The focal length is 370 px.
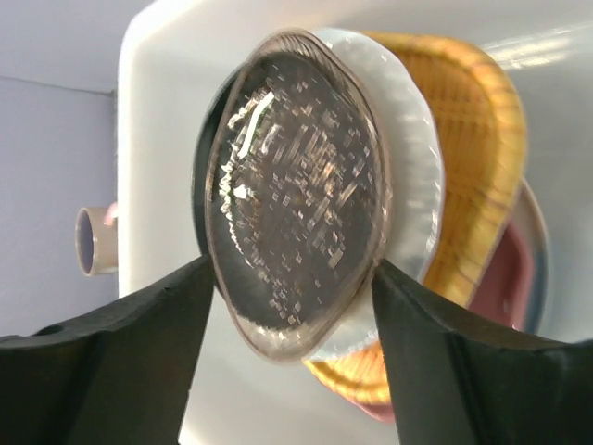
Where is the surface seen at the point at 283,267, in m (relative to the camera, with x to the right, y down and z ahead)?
(-0.011, 0.025, 0.197)

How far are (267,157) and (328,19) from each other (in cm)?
9.7

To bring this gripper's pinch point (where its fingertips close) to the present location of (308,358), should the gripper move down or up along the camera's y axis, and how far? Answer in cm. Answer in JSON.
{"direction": "down", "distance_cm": 5.4}

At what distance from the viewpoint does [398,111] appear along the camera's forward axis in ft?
0.505

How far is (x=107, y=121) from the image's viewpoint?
0.734 m

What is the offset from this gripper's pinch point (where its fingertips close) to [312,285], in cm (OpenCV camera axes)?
(1.0, 1.3, 3.2)

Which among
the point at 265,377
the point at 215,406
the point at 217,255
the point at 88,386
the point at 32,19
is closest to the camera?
the point at 88,386

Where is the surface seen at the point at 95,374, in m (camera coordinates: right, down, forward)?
(-0.038, 0.028, 0.066)

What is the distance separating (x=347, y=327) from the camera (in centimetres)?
17.4

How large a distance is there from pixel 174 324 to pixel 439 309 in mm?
73

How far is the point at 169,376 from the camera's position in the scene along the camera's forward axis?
10.0 centimetres

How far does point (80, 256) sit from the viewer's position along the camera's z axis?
47.0cm

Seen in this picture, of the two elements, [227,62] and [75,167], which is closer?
[227,62]

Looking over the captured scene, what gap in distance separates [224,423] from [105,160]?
2.147 ft

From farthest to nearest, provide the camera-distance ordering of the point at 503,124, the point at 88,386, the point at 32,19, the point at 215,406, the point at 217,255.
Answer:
1. the point at 32,19
2. the point at 215,406
3. the point at 217,255
4. the point at 503,124
5. the point at 88,386

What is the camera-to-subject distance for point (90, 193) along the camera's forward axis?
0.723 m

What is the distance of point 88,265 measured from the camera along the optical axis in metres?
0.457

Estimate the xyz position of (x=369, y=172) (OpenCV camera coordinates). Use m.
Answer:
(0.028, -0.021, 0.157)

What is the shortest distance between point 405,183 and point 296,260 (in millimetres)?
70

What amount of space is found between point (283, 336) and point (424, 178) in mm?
109

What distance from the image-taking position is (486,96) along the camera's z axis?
5.92 inches

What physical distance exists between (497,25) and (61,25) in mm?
486

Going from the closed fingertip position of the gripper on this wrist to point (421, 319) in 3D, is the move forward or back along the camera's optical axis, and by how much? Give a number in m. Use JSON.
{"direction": "back", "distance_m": 0.064}

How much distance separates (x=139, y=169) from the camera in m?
0.312

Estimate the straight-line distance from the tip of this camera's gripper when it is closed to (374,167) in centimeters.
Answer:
5.5

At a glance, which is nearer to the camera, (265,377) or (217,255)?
(217,255)

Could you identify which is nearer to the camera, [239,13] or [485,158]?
[485,158]
